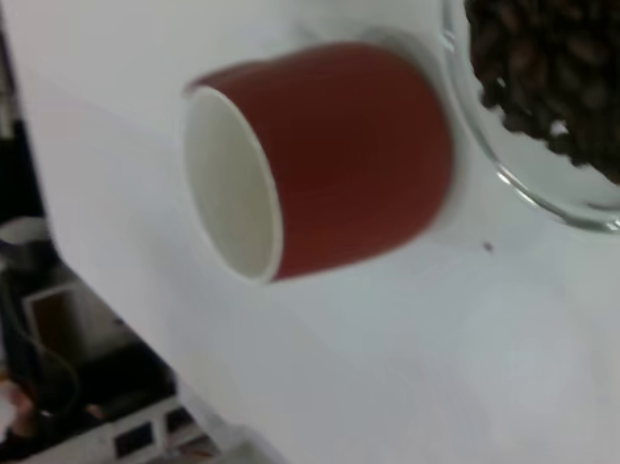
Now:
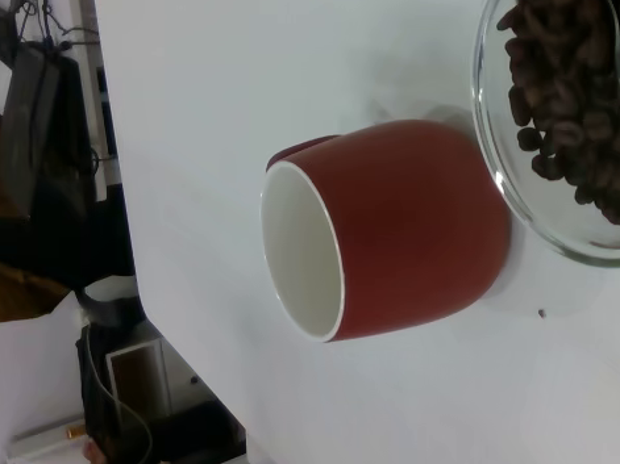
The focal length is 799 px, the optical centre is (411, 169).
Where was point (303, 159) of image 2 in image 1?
[230, 88]
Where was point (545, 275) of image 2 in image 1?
[493, 207]
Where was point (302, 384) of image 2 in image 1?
[234, 325]
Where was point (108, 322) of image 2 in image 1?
[23, 266]
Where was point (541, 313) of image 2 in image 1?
[488, 247]
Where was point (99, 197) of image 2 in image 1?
[2, 134]
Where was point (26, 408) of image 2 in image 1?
out of view
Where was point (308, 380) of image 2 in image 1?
[241, 321]
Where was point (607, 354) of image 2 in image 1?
[558, 286]
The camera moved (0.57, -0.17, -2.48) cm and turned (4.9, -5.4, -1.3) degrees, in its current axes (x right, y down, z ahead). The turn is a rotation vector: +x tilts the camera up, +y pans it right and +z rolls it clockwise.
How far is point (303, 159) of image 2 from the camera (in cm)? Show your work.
Same point in image 1: (230, 88)
Lens distortion: small
With the camera's turn undone = (230, 88) rotated by (-4.9, 5.4, 1.3) degrees = (310, 154)
Parallax in x = 310 - 303 = 7 px, too small to triangulate
Depth: about 32.6 cm
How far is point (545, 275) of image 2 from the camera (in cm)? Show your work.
Same point in image 1: (493, 207)
Lens distortion: small
With the camera's turn undone = (493, 207) rotated by (-4.9, 5.4, 1.3) degrees = (569, 280)
Parallax in x = 569 - 545 = 24 px
Pixels from centre = 569 - 411 = 158 px
Depth = (focal length * move right - pixels from centre * move ahead) / parallax = (799 * 0.57 - 158 * (-2.48)) / 24 = (455.43 - (-391.84)) / 24 = 847.27 / 24 = 35.3 cm
